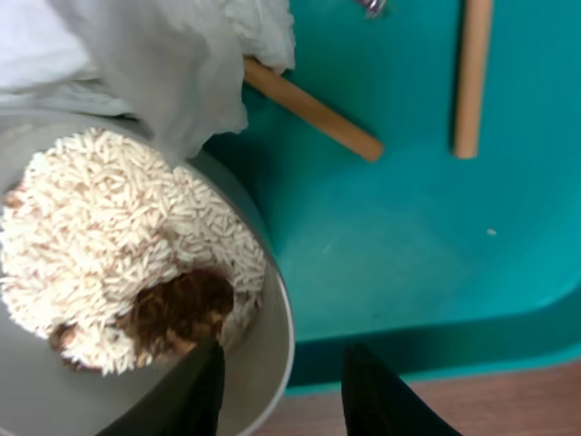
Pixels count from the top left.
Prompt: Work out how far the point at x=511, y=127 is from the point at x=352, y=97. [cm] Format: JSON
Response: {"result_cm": 5.1}

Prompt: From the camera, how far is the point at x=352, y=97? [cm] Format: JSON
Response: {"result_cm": 12.3}

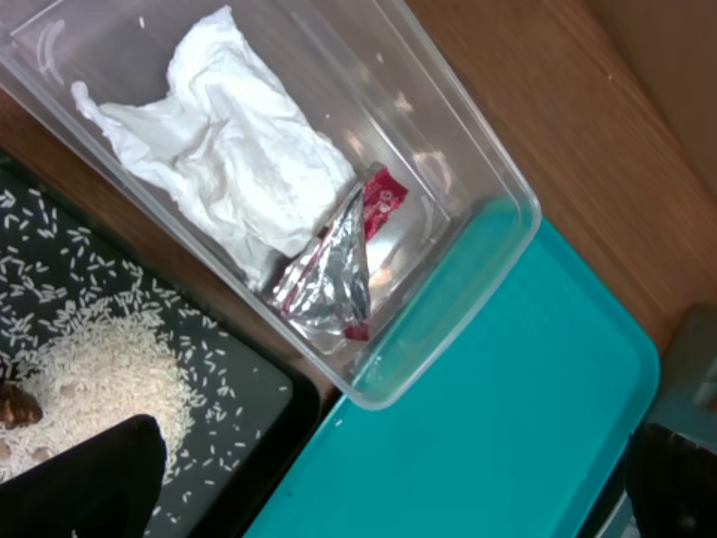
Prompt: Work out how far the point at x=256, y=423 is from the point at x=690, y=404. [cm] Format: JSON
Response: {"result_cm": 43.3}

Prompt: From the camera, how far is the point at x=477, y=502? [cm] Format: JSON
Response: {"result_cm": 43.9}

